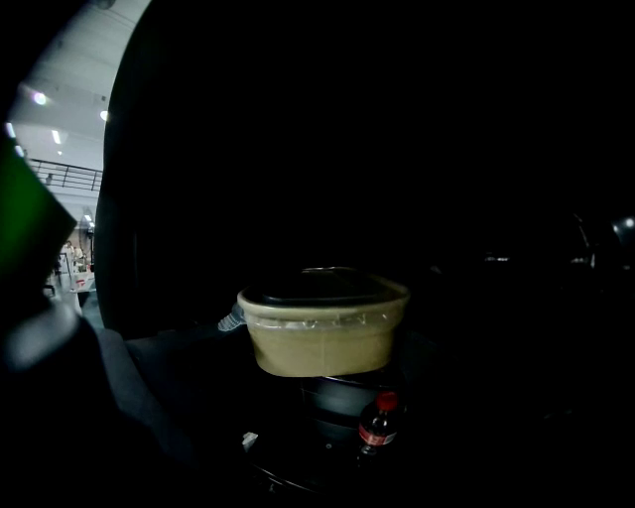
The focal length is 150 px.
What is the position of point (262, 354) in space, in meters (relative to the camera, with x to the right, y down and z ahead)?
(-0.030, 0.053, 0.064)

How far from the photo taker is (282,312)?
6.3 centimetres

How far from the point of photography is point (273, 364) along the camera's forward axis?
6.3cm

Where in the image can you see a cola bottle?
(376,425)

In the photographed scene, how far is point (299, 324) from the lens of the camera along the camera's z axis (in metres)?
0.065

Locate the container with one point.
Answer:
[322,332]

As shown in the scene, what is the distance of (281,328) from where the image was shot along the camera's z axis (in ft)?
0.211

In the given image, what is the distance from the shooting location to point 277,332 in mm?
64

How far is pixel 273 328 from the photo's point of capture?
6.4 cm

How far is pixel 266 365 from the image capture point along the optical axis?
0.064 m

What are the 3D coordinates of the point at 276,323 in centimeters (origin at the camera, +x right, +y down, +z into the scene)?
(-2.1, 3.5, 6.4)

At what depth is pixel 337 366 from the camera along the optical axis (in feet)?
0.209
